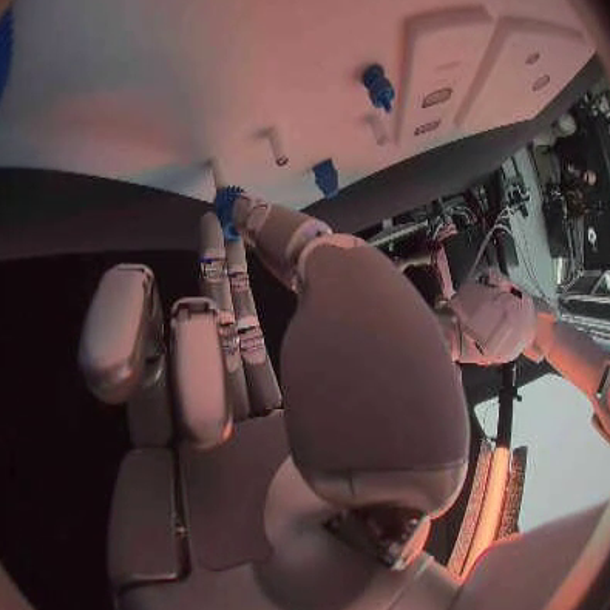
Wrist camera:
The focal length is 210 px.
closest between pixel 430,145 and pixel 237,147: Pixel 237,147.
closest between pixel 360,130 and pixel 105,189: Pixel 105,189.
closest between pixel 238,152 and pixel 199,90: Pixel 199,90.
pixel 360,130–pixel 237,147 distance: 10 centimetres.
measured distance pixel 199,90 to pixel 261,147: 6 centimetres.
